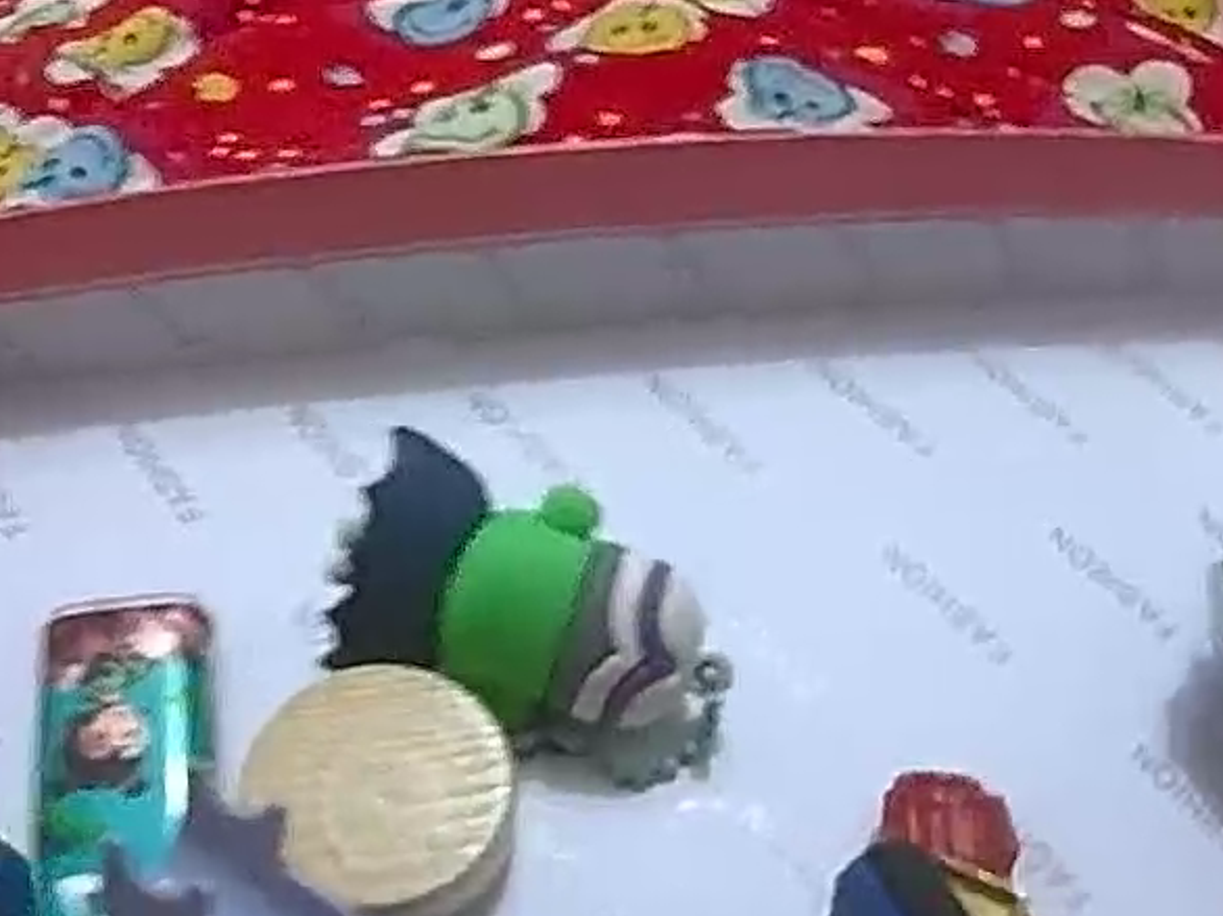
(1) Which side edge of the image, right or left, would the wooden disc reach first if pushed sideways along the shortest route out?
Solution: left
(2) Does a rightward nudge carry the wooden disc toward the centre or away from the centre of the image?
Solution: toward the centre
